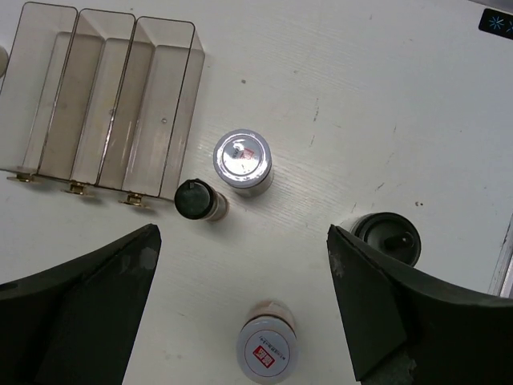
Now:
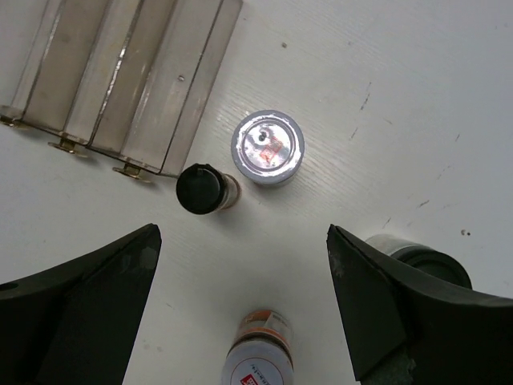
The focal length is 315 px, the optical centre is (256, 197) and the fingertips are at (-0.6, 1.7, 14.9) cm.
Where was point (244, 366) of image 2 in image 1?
[254, 340]
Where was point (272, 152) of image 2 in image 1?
[246, 160]
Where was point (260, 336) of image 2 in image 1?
[264, 315]
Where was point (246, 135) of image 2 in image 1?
[223, 151]
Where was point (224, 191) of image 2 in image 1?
[213, 199]
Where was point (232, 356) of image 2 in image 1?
[243, 334]
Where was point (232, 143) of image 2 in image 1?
[214, 160]
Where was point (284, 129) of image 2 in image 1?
[252, 141]
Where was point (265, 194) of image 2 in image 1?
[249, 202]
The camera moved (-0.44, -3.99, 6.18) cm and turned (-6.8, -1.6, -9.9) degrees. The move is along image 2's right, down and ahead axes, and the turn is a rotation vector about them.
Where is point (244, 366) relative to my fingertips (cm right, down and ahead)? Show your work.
Same point in image 1: (254, 340)
Lens distortion: small
Corrected for the turn = (254, 340) rotated by (6.8, 1.6, 9.9) degrees = (242, 296)
Shift in y = 296 - 366 = -70 px
Pixels from centre = 296 - 197 = 99 px
Depth = (focal length × move down - pixels from centre × move ahead) / shift = (315 × (-3.99) - 99 × 6.18) / (-70) = (-1256.85 - 611.82) / (-70) = -1868.67 / (-70) = 26.7 cm
Right of the camera ≈ -1.0 cm
Down from the camera ≈ 14.5 cm
From the fingertips = (right, down, depth) - fingertips = (-1.0, 14.5, 26.7) - (-0.6, 1.7, 14.9) = (-0.4, 12.8, 11.8) cm
Would the fingertips close on that exact spot? no
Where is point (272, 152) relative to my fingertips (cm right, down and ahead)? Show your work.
Same point in image 1: (246, 160)
Lens distortion: small
Corrected for the turn = (246, 160) rotated by (6.8, 1.6, 9.9) degrees = (265, 121)
Shift in y = 121 - 152 = -31 px
Pixels from centre = 121 - 197 = -76 px
Depth = (focal length × move down - pixels from centre × move ahead) / shift = (315 × (-3.99) - (-76) × 6.18) / (-31) = (-1256.85 - (-469.68)) / (-31) = -787.17 / (-31) = 25.4 cm
Right of the camera = (x - centre x) × depth / focal length = (272 - 256) × 25.4 / 315 = 1.3 cm
Down from the camera = (y - centre y) × depth / focal length = (152 - 197) × 25.4 / 315 = -3.6 cm
From the fingertips = (right, down, depth) - fingertips = (1.3, -3.6, 25.4) - (-0.6, 1.7, 14.9) = (1.9, -5.3, 10.5) cm
Would the fingertips close on that exact spot? no
